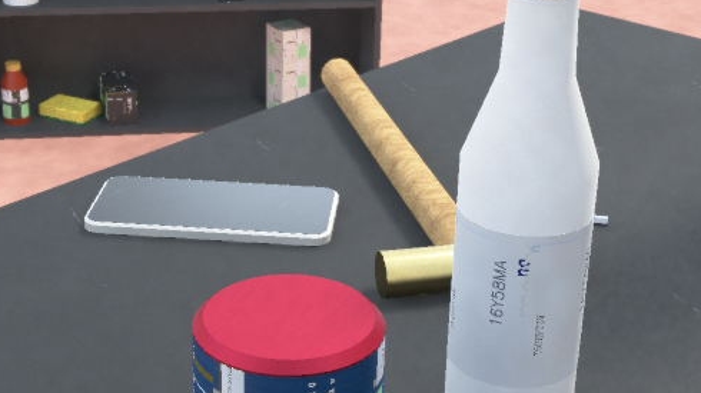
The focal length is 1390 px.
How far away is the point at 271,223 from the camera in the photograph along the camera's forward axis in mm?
834

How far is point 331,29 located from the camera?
2.961 m

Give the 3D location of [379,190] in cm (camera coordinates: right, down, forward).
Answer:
(1.9, -0.4, 90.2)

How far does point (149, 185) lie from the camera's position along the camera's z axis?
34.66 inches

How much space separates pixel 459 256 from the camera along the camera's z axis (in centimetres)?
61.0

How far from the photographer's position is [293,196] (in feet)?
2.856

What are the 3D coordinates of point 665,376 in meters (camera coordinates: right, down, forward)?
(0.160, 0.091, 0.704)

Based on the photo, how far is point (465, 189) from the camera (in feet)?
1.954

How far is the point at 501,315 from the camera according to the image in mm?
602

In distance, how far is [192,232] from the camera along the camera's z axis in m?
0.826

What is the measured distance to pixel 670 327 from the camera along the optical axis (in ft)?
2.457

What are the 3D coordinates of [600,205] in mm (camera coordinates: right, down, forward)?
(160, 6, 891)
